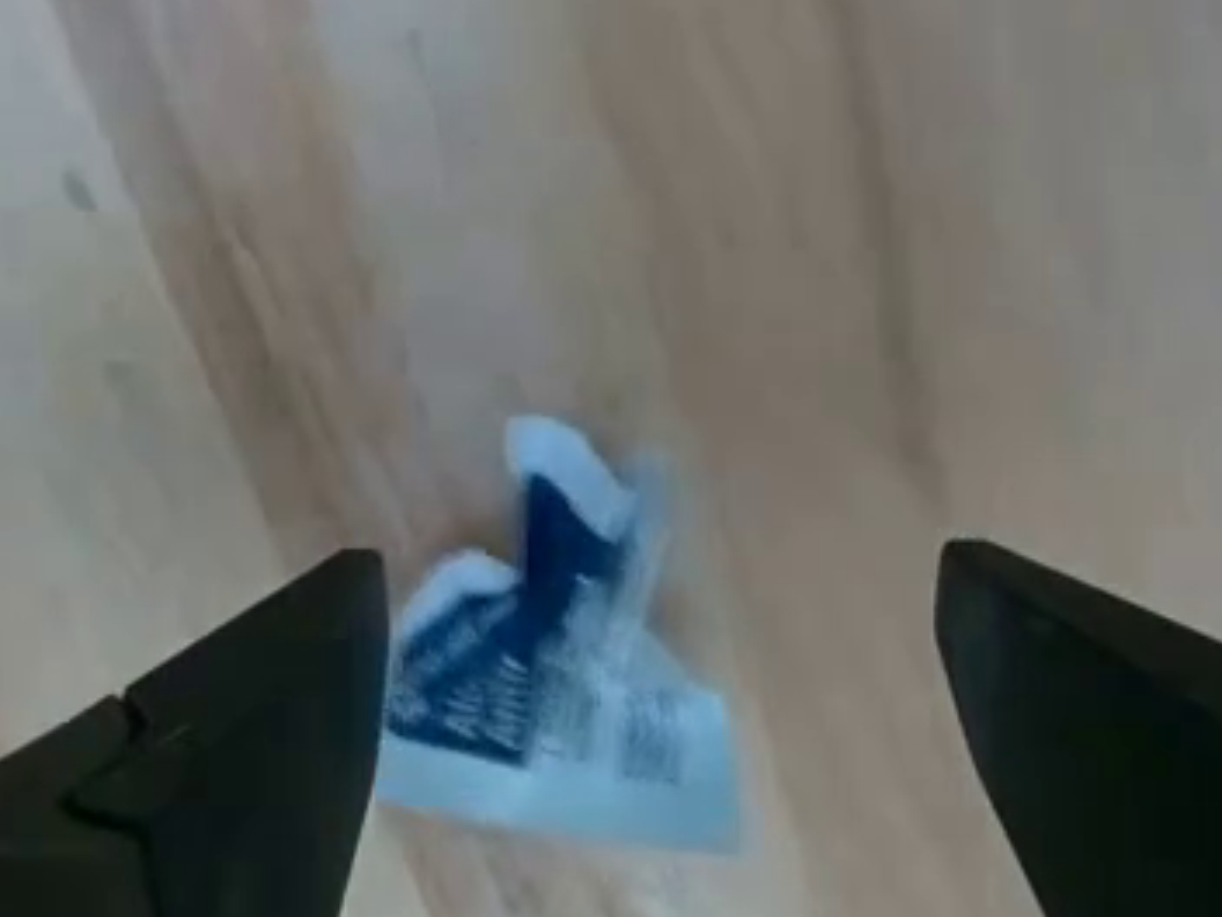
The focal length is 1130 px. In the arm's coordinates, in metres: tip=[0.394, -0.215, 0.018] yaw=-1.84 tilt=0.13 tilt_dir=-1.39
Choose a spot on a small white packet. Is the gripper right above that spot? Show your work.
Small white packet: at (560, 738)
Where the gripper would land: (631, 529)
Offset right in the image ≈ -0.008 m
Offset up in the image ≈ -0.024 m
Image right, in the arm's axes = (cos(yaw), sin(yaw)) = (cos(-1.84), sin(-1.84)) = (-0.266, -0.964)
Image up, in the arm's axes = (-sin(yaw), cos(yaw)) = (0.964, -0.266)
Move = offset right × image right + offset up × image up = -0.008 × (-0.266, -0.964) + (-0.024) × (0.964, -0.266) = (-0.021, 0.014) m
Goal = tip + move = (0.394, -0.215) + (-0.021, 0.014) = (0.373, -0.201) m
Distance to move = √((-0.021)² + 0.014²) = 0.025 m
Lined up (within 0.02 m)? 0.025 ≥ 0.02, so no
